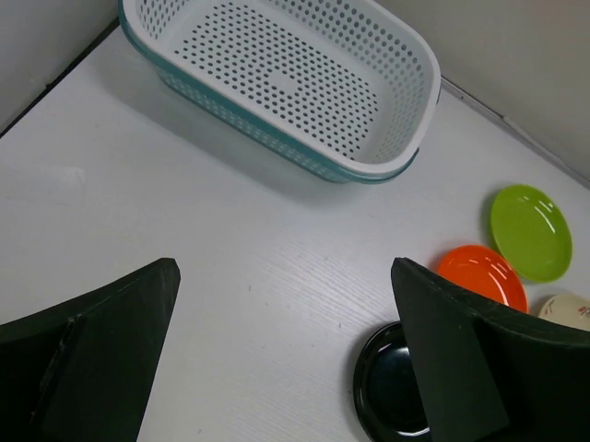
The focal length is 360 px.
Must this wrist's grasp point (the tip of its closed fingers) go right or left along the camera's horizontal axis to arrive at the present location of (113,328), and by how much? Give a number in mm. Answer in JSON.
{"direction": "left", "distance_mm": 45}

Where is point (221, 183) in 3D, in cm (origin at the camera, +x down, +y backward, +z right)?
(-5.0, -42.2, -8.9)

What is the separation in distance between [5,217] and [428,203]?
1.616 ft

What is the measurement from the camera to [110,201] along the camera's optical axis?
380mm

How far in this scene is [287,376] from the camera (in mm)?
383

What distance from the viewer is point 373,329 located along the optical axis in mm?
427

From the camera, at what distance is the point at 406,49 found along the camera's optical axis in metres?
0.480

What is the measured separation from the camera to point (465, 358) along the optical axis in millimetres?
87

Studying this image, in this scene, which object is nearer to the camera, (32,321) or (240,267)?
(32,321)

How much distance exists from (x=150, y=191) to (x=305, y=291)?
0.675 feet

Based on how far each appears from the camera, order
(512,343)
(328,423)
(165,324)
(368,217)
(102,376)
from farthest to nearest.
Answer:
1. (368,217)
2. (328,423)
3. (165,324)
4. (102,376)
5. (512,343)

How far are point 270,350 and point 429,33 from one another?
0.521m

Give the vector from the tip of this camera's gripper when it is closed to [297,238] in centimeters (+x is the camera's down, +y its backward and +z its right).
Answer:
(-0.2, -28.2, 0.5)

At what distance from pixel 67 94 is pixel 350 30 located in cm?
36.5

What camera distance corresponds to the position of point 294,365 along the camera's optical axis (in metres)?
0.389

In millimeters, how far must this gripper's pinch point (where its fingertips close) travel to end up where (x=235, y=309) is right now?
256

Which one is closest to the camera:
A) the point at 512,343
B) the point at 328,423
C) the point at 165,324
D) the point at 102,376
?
the point at 512,343

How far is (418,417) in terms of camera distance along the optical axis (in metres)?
0.406

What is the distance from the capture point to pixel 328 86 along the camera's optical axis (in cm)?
50.5

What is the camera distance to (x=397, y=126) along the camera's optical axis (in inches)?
18.51

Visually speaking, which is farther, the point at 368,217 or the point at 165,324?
the point at 368,217

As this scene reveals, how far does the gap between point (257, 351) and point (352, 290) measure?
0.434ft

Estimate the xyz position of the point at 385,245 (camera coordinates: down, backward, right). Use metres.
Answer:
(0.025, -0.464, 0.113)

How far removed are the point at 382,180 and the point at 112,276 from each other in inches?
11.86

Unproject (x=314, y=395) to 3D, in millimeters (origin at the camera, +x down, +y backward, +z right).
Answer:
(182, -386, 18)

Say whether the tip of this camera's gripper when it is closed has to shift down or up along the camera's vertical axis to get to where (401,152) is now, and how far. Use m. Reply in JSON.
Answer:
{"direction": "up", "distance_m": 0.099}
